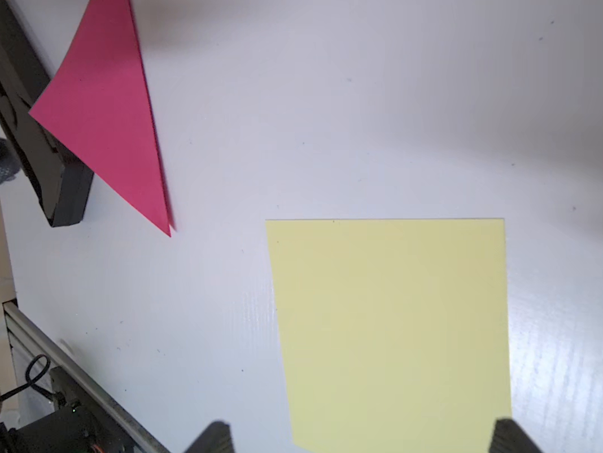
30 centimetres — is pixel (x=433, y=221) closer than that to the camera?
yes
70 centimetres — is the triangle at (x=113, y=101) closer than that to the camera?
yes
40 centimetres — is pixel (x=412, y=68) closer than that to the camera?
yes
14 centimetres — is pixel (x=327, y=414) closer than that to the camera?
no
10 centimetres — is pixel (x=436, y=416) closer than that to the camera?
no
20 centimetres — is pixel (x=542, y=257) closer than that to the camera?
yes
